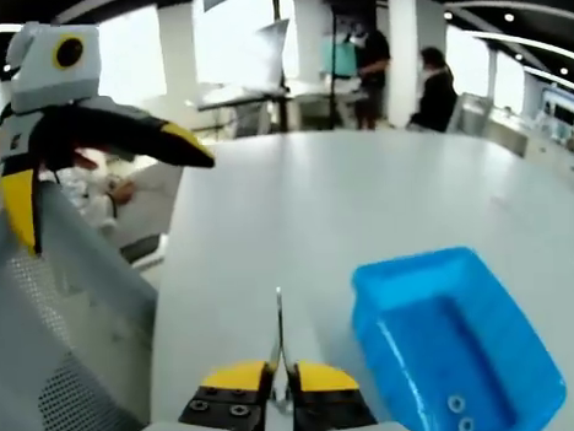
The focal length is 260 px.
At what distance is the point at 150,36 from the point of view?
9.339 feet

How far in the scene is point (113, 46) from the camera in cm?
269.8

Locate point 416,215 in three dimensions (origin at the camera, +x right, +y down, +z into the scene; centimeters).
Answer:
(18.5, -0.2, 34.2)

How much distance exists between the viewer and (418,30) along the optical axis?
2.614 metres

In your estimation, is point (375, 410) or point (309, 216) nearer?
point (375, 410)

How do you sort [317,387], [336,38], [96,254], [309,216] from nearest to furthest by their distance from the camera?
[317,387]
[96,254]
[309,216]
[336,38]

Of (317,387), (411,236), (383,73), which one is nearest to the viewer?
(317,387)

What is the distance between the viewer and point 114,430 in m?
0.113

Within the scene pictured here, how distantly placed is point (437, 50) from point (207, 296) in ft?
6.166

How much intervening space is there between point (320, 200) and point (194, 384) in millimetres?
292

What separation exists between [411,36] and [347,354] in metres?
4.059

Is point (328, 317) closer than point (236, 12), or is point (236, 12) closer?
point (328, 317)

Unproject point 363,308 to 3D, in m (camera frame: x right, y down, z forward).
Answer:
(0.054, 0.065, 0.169)

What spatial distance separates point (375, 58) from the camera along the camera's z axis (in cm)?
185.5

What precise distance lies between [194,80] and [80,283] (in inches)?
160.59

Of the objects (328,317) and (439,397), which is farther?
(328,317)

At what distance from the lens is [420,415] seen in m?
0.091

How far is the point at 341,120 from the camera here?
230.7 centimetres

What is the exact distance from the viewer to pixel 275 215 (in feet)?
1.134

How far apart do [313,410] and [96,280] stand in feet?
0.695

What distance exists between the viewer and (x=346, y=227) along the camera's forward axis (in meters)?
0.318

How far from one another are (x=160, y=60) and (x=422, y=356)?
4337mm

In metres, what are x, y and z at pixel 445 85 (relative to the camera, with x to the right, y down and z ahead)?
(1.011, -0.848, 1.293)
